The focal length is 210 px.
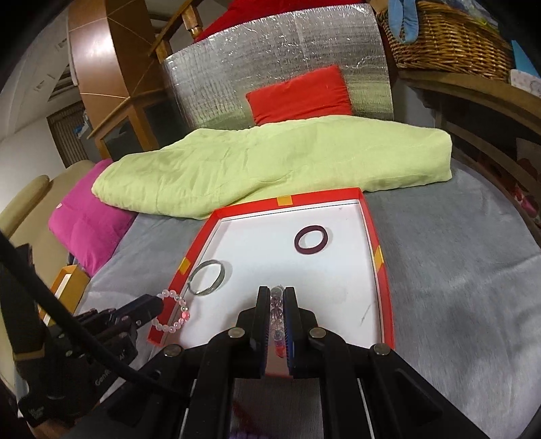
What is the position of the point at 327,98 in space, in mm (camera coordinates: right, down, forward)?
(201, -532, 642)

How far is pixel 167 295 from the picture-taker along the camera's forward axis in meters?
0.248

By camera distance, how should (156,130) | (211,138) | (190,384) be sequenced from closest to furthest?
(190,384)
(211,138)
(156,130)

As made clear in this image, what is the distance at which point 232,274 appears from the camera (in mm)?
282

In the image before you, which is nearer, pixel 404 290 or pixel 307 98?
pixel 404 290

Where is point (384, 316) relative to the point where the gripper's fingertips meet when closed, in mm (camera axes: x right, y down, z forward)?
(106, 40, 43)

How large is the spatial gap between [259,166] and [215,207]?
0.120 metres

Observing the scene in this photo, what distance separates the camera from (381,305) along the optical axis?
0.186 meters

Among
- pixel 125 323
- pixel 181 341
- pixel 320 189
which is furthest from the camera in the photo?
pixel 320 189

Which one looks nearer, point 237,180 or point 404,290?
point 404,290

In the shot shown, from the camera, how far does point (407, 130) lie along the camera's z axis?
0.307m

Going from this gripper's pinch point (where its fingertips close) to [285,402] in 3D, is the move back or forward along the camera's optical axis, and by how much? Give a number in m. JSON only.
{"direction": "forward", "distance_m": 0.019}

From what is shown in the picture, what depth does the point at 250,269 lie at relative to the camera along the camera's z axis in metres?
0.279

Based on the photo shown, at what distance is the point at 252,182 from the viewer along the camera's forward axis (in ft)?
1.262

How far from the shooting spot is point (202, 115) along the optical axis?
85.4 cm

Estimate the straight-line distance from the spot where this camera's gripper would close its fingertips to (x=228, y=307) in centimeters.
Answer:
13.8

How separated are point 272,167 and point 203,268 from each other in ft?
0.734

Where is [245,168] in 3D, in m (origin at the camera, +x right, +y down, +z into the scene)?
(-0.057, -0.140, 0.396)

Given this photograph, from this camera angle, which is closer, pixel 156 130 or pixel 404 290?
pixel 404 290

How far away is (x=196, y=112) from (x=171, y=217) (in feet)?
2.281

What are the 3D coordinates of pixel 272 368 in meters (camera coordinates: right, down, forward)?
(-0.001, 0.116, 0.159)

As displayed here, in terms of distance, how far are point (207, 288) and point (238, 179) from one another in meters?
0.224

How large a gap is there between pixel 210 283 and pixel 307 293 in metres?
0.139

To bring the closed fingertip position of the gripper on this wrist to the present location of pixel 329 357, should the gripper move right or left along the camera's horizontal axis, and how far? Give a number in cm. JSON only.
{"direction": "right", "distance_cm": 1.9}

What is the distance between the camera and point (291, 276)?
0.830 feet

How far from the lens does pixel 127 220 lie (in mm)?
505

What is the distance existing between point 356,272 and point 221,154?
393 millimetres
